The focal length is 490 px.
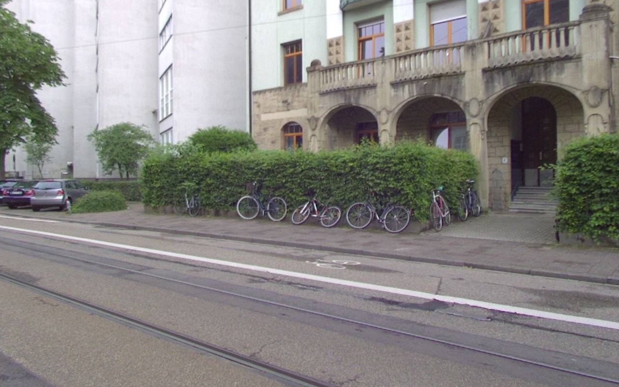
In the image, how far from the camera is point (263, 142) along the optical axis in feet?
75.1

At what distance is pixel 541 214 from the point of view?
1455cm

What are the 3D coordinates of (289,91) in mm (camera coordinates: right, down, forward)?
(-907, -4513, 21828)

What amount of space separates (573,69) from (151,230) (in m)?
12.4

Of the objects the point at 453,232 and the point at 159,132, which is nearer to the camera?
the point at 453,232

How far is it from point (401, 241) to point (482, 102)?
6133 mm

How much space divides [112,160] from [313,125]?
16107 mm

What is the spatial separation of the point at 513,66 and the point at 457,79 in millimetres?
1663

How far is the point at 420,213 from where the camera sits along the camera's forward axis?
1164cm

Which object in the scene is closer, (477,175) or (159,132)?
(477,175)

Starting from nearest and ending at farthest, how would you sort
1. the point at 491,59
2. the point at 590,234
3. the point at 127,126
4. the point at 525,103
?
the point at 590,234
the point at 491,59
the point at 525,103
the point at 127,126

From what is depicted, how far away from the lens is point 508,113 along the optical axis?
1561 cm

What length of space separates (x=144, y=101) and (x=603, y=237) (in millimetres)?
30495

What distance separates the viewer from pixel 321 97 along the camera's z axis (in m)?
18.2

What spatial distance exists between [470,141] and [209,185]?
8.92m

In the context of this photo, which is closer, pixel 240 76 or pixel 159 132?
pixel 240 76

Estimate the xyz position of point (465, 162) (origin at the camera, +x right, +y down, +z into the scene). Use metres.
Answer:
(4.35, -0.86, 13.79)

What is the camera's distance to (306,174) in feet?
45.0

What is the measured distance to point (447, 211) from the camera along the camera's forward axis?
42.4 ft

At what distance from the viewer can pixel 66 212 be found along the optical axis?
19.8m

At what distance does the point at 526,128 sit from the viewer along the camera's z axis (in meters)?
16.9

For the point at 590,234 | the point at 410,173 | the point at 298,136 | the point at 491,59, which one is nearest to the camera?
the point at 590,234

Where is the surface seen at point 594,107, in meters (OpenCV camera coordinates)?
(7.35, -2.17, 12.84)
